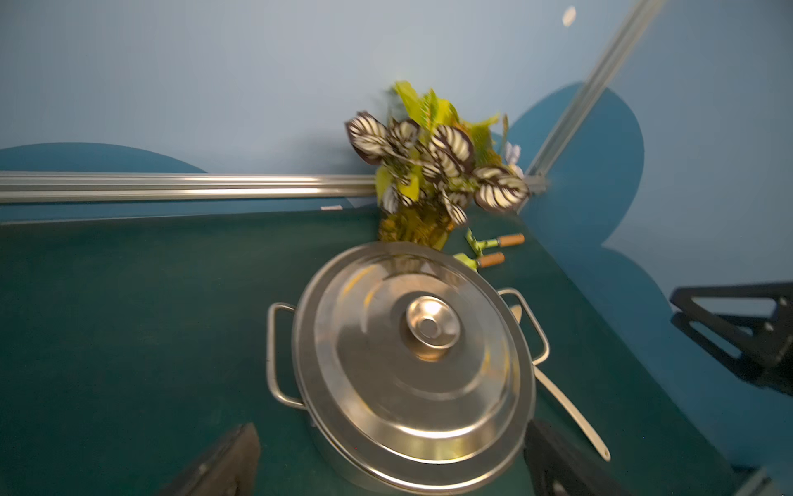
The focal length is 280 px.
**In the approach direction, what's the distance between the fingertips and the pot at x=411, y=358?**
Approximately 0.138 metres.

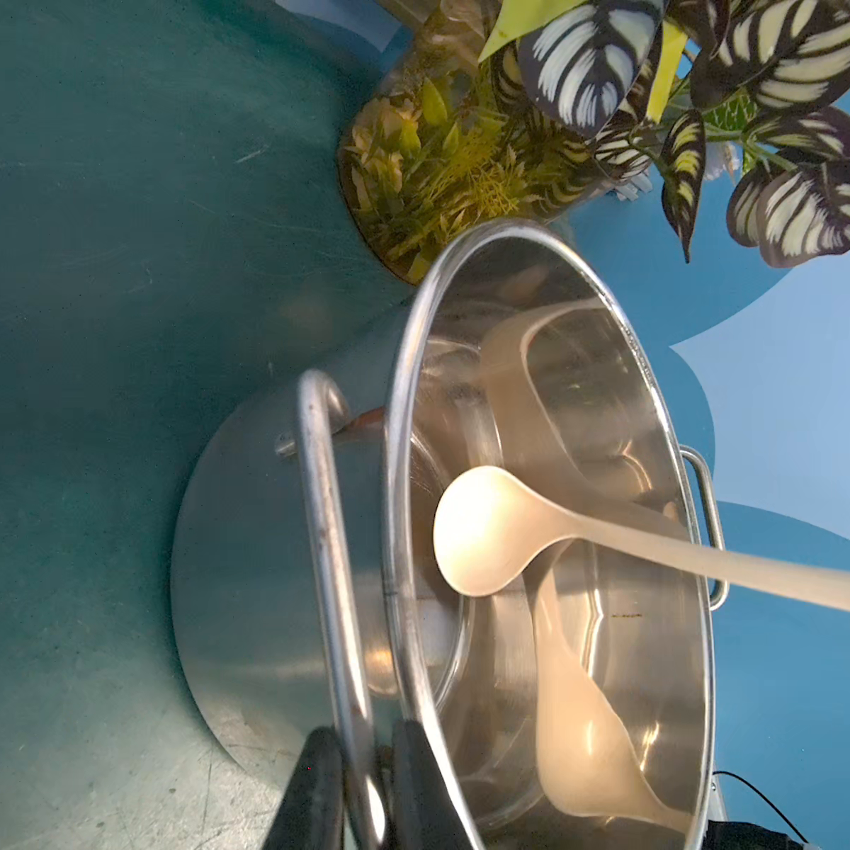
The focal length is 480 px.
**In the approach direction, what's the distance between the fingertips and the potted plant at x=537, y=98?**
Approximately 0.189 metres.

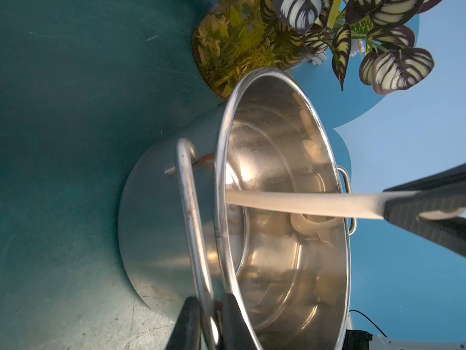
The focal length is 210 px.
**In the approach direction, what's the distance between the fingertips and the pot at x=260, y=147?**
Approximately 0.221 metres.

